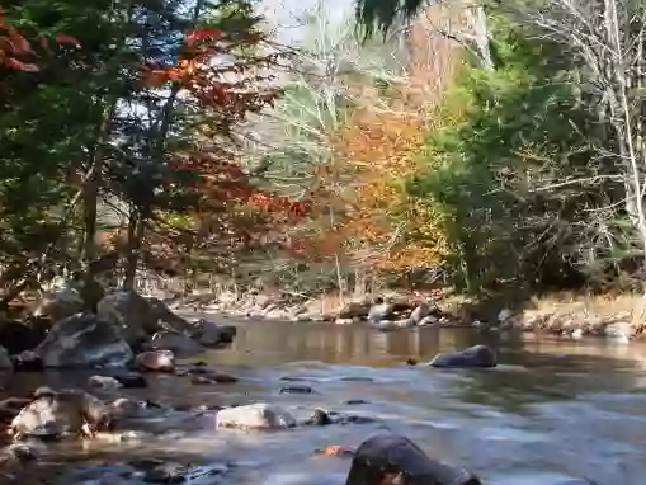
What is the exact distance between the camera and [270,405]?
755cm

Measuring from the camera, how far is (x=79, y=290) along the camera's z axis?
516 inches

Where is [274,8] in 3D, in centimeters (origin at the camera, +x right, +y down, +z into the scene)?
(-83, -419, 1930)

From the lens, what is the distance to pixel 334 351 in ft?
48.6

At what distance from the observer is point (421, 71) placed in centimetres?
3254

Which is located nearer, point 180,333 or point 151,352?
point 151,352

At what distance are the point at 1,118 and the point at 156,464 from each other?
5.51 meters

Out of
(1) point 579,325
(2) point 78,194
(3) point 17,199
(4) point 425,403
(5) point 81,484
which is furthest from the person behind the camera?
(1) point 579,325

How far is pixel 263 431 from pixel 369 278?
22.9m

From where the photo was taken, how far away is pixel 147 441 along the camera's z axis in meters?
6.48

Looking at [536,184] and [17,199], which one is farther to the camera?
[536,184]

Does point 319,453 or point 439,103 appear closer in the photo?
point 319,453

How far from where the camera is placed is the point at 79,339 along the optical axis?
11.0m

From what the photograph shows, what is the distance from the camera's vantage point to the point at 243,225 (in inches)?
658

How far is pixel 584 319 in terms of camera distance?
18938mm

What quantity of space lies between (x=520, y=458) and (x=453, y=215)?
16323 mm

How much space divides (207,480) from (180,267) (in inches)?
454

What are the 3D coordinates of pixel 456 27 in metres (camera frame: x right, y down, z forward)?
(3.52, -5.65, 27.56)

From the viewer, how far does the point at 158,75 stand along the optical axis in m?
13.7

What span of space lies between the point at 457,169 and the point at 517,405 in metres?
13.6

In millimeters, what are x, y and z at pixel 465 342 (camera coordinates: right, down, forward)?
(2246, 1576, 16385)

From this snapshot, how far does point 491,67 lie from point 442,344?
9.33 m

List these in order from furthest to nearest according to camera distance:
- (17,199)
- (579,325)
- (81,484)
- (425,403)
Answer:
(579,325) → (17,199) → (425,403) → (81,484)
